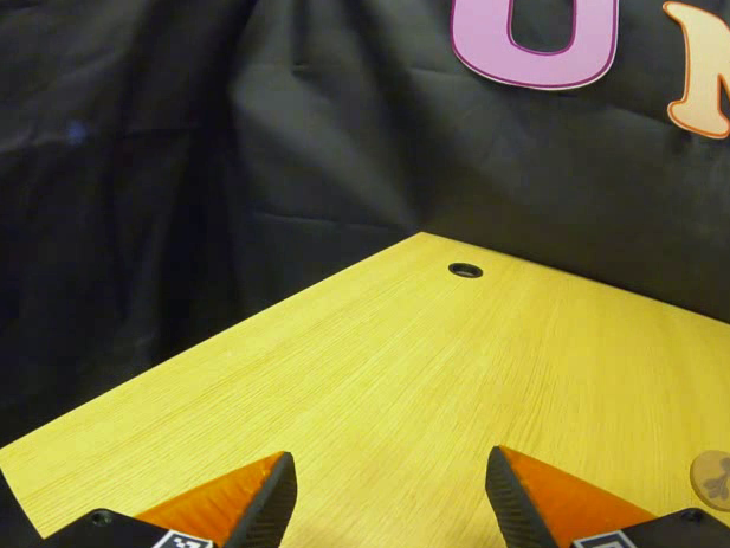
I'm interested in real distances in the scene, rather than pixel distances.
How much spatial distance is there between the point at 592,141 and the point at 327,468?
23.35 inches

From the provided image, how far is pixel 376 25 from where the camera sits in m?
0.536

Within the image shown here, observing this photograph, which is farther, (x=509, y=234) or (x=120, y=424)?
(x=509, y=234)

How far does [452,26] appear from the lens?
1.619ft

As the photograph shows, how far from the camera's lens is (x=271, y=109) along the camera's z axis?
0.643 meters

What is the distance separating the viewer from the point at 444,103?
57.0cm

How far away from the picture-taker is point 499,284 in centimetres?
52.8

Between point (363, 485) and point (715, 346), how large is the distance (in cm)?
54.7

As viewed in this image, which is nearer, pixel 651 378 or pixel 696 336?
pixel 651 378

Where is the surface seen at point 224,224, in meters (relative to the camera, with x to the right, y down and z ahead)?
(-0.298, -0.121, 0.757)

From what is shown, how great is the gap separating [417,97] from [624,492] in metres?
0.672

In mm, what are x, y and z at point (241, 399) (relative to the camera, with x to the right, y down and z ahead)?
(-102, 114, 281)

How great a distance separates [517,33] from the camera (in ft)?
1.476

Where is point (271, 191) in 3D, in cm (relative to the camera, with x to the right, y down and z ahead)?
(-18.4, -18.4, 70.9)

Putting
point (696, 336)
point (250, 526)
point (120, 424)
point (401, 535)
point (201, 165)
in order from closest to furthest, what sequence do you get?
1. point (250, 526)
2. point (401, 535)
3. point (120, 424)
4. point (696, 336)
5. point (201, 165)

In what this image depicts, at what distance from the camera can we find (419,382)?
0.318m

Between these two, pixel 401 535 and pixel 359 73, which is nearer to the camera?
pixel 401 535

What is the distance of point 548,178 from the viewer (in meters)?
0.541

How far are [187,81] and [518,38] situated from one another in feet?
1.871

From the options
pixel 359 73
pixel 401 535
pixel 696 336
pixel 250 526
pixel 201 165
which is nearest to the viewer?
pixel 250 526

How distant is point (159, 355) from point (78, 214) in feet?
1.172

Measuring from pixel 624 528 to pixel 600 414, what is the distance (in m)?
0.274

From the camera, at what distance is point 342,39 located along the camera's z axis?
56.5cm
